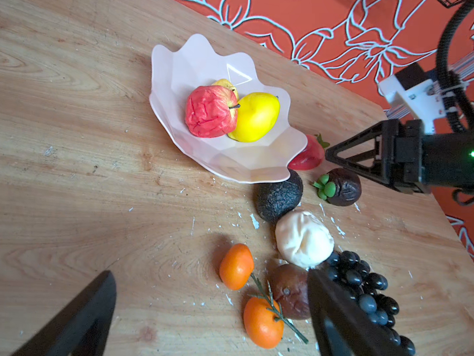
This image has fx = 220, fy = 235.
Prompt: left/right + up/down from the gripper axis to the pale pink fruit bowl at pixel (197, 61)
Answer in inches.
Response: left 0.7 in, then up 1.9 in

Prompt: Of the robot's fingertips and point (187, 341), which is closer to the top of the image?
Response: the robot's fingertips

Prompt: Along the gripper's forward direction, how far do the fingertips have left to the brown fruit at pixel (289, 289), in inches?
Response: 3.5 in

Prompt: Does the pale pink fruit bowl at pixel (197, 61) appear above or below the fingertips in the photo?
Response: above

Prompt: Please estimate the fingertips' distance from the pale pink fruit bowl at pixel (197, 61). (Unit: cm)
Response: 33.9 cm

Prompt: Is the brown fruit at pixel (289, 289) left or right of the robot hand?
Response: right

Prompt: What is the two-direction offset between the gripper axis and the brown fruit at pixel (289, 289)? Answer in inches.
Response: right 3.4 in, then down 5.6 in

